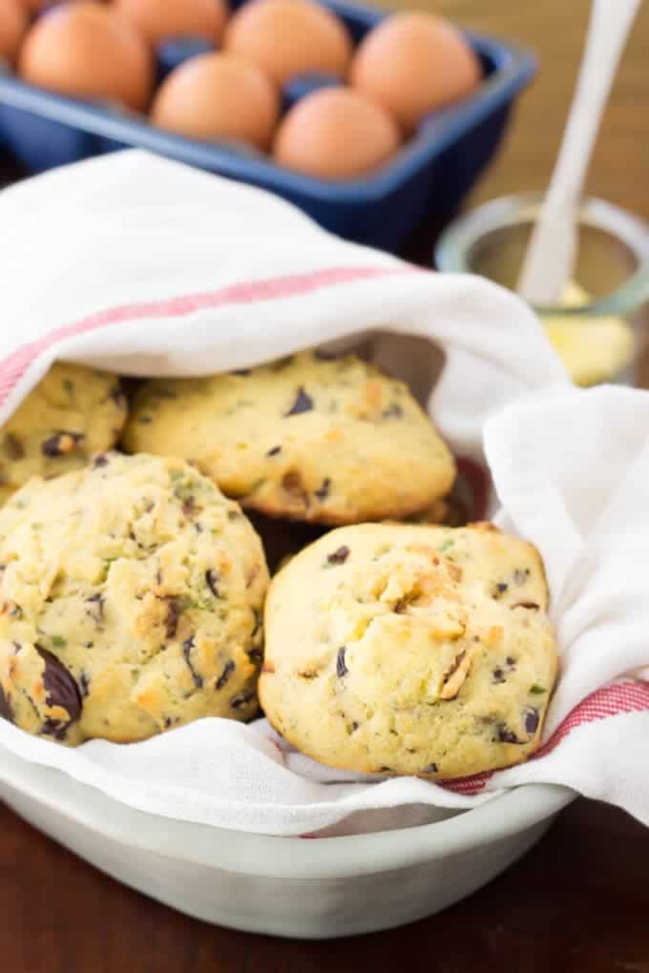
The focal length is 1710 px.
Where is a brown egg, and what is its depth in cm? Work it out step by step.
Location: (415, 66)
Endpoints: (351, 69), (479, 62)
Size in the image = sqrt((479 - 351)^2 + (69 - 62)^2) = 128 px
Actual size ≈ 4.7 cm
Depth = focal length * actual size / size in the image = 1710 * 4.7 / 128 = 62.8 cm
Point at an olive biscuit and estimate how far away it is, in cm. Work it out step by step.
Location: (300, 440)
Endpoints: (133, 411), (451, 463)
Size in the image = sqrt((451 - 133)^2 + (463 - 411)^2) = 322 px
Actual size ≈ 7.8 cm
Depth = focal length * actual size / size in the image = 1710 * 7.8 / 322 = 41.4 cm
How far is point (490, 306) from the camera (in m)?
0.438
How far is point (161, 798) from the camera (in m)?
0.359
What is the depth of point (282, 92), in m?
0.636
